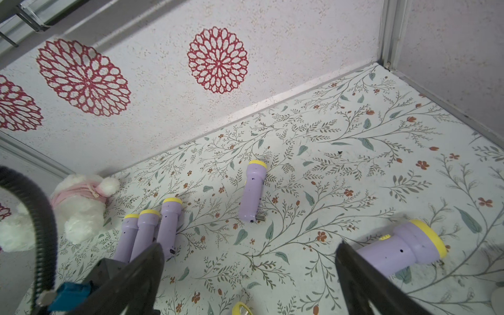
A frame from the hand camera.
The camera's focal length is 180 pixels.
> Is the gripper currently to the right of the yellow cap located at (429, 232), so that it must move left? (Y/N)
N
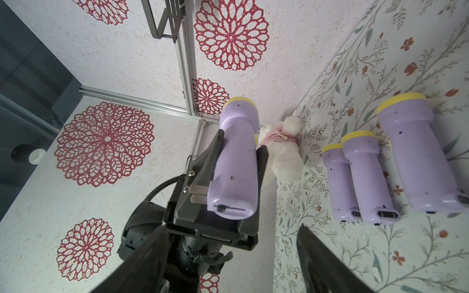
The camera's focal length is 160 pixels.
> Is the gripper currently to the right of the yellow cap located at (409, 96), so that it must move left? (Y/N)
N
